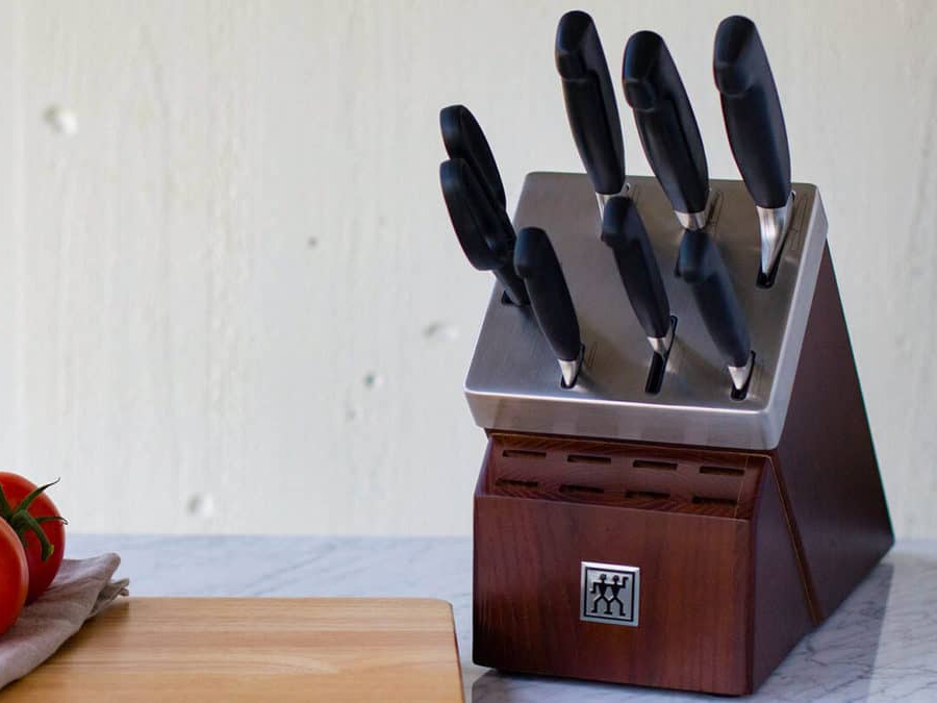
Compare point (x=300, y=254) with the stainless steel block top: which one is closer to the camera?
The nearer one is the stainless steel block top.
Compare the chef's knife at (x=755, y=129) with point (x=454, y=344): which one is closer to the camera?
The nearer one is the chef's knife at (x=755, y=129).
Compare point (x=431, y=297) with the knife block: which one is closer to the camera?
The nearer one is the knife block.
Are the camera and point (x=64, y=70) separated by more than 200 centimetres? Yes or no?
no
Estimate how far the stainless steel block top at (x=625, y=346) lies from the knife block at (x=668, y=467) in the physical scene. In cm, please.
Roughly 6 centimetres.
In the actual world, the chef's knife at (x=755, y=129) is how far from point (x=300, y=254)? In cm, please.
They're about 50 centimetres apart.
